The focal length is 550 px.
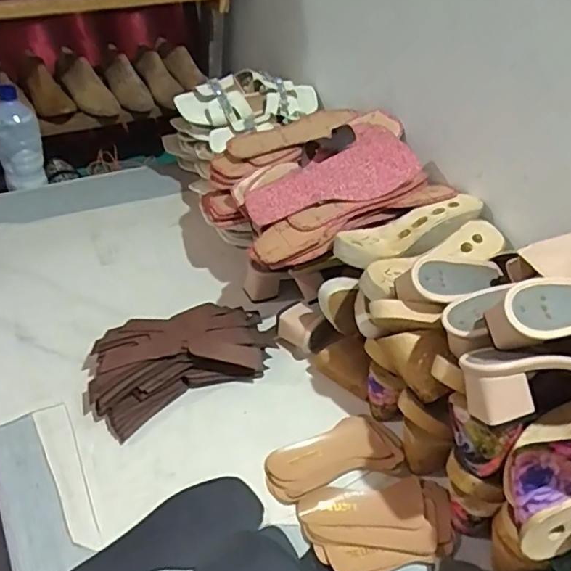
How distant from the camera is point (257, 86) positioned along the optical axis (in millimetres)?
1041

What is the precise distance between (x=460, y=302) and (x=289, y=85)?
609 mm

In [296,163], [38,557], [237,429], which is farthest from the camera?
[296,163]

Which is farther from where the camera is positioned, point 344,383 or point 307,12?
point 307,12

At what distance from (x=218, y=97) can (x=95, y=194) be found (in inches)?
12.34

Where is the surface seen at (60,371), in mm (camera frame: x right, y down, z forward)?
(-314, 119, 777)

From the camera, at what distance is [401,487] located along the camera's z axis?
0.706m

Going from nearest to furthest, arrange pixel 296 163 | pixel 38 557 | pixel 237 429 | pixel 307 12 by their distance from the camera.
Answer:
pixel 38 557, pixel 237 429, pixel 296 163, pixel 307 12

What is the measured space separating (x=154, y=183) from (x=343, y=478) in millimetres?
698

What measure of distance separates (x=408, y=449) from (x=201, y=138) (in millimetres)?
653

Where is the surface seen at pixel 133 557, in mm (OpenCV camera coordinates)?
(-166, 295, 612)

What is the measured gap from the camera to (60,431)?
70.9 cm

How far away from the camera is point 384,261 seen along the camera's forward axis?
71.9cm

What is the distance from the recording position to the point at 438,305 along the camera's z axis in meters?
0.615

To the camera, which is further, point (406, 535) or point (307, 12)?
point (307, 12)

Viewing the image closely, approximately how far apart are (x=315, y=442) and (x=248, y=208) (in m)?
0.339

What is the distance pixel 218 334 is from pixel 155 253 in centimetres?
27.4

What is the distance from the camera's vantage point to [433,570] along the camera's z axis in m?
0.640

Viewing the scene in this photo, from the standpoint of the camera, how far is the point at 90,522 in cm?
63.2

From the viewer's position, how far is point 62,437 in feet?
2.305

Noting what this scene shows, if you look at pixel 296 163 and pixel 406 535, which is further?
pixel 296 163

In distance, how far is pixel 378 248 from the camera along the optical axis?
2.519 feet

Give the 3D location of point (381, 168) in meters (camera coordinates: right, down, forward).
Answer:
(0.141, -0.171, 0.805)
